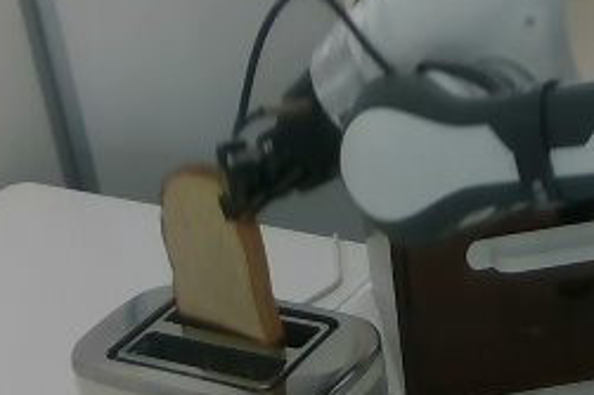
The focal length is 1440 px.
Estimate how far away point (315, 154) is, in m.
1.008
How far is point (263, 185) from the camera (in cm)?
107.1
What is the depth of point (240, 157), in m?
1.027
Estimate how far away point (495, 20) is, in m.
0.869
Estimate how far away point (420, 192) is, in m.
0.820
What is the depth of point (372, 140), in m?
0.826
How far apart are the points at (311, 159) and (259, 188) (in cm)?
7.7
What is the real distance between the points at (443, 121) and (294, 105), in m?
0.226
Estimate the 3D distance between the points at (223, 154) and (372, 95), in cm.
22.1
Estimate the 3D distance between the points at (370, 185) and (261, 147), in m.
0.219
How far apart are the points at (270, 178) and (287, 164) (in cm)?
3.2
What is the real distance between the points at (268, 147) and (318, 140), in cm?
5.0
